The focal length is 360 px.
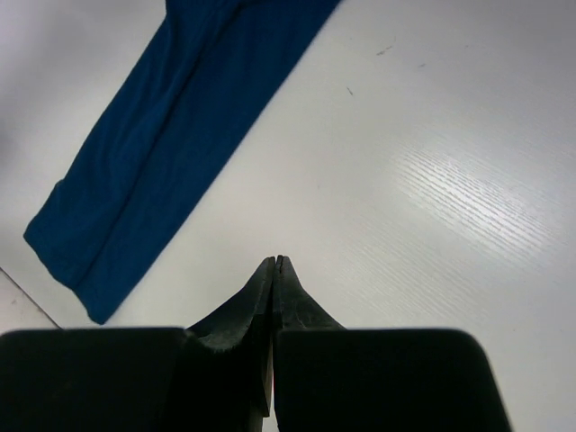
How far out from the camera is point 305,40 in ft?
1.289

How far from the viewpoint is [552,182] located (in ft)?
1.069

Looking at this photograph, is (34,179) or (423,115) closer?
(423,115)

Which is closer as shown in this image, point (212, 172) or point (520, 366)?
point (520, 366)

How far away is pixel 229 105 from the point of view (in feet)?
1.351

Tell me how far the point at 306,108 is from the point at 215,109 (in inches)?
4.26

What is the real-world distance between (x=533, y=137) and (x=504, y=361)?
0.213 m

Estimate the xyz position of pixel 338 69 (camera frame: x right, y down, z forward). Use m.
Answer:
(0.053, -0.161, 0.384)

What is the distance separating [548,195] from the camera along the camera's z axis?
326mm

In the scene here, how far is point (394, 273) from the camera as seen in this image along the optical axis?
361 mm

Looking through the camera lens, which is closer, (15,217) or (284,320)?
(284,320)

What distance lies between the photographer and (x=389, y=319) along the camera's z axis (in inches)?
14.18

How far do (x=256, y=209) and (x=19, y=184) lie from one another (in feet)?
1.183

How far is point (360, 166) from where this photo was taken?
37.4cm

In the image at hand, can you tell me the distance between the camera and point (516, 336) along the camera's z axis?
0.330m

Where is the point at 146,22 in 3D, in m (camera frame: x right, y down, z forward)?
(-0.185, -0.253, 0.453)

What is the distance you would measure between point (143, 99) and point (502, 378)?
500 mm

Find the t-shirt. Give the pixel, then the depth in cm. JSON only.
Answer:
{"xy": [162, 135], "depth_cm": 43.6}
